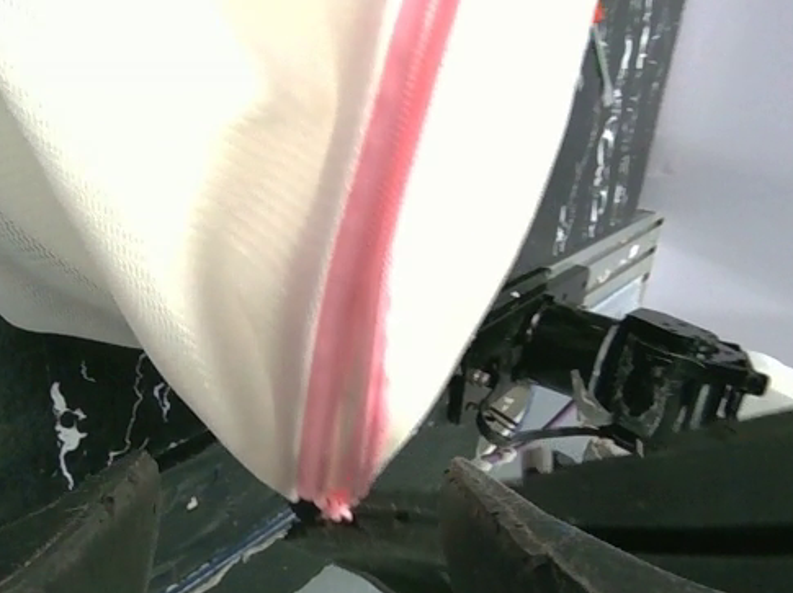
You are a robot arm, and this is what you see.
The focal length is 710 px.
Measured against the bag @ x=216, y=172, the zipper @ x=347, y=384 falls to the right in the image.
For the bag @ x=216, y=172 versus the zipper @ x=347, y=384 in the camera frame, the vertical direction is up.
